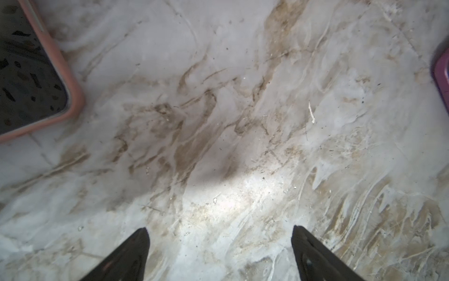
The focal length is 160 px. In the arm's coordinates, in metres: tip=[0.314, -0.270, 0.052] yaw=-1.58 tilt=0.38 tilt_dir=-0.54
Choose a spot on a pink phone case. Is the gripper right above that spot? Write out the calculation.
Pink phone case: pixel (75, 97)
Where the gripper would land: (209, 203)
Gap right in the picture ≈ -0.085 m
Gap up in the picture ≈ 0.079 m
Picture right, in the arm's axes = (cos(yaw), sin(yaw)) = (cos(-1.58), sin(-1.58)) = (-0.009, -1.000)
Picture up, in the arm's axes = (-sin(yaw), cos(yaw)) = (1.000, -0.009)
Move = gap right * picture right + gap up * picture up = -0.085 * (-0.009, -1.000) + 0.079 * (1.000, -0.009) = (0.080, 0.084) m
Goal = tip + move = (0.314, -0.270) + (0.080, 0.084) = (0.394, -0.186) m
Length of the move = sqrt(0.080^2 + 0.084^2) = 0.116 m
Lined up (within 0.02 m)? 0.116 >= 0.02, so no
